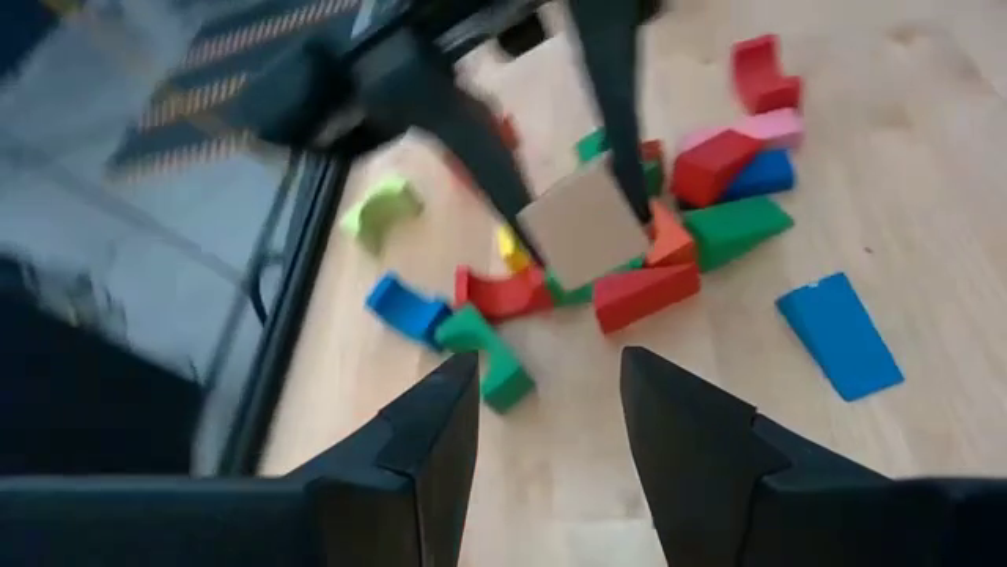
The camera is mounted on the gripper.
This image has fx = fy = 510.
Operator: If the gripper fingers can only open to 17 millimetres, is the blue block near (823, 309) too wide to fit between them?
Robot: yes
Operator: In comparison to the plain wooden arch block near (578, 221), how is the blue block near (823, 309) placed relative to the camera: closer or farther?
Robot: farther
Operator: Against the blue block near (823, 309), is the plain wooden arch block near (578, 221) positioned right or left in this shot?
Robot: left
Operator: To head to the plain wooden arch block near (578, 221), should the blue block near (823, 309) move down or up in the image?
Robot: up
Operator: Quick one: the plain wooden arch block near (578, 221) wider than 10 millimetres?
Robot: yes
